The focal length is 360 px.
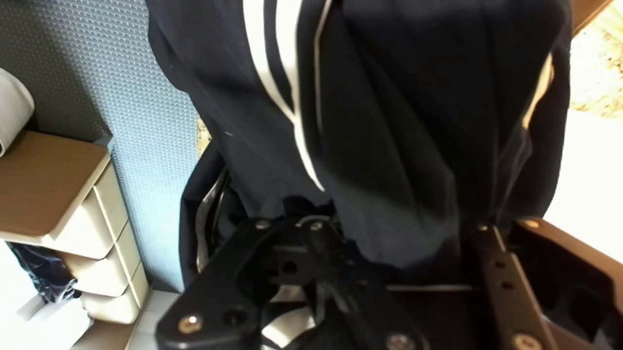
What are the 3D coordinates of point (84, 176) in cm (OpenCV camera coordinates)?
(-134.2, 0.2, 209.5)

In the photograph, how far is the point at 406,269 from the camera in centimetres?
10.6

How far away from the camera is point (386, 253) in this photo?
4.00 inches

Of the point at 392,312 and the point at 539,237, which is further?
the point at 539,237

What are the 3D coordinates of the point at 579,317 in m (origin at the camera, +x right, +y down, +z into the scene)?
(0.074, 0.039, 0.099)

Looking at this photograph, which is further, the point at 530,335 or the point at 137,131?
the point at 137,131

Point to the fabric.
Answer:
[390, 122]

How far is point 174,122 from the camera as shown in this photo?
2074mm

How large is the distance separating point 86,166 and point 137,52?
84.2 cm

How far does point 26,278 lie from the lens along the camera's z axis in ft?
8.738

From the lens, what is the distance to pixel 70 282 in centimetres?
272.3

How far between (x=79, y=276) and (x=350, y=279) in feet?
11.213

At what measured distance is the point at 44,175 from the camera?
2.004 meters

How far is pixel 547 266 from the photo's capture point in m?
0.106

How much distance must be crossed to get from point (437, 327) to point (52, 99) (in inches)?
97.30

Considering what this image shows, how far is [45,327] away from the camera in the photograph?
110.79 inches

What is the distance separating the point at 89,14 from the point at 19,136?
3.224 ft

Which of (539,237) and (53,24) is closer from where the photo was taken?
(539,237)
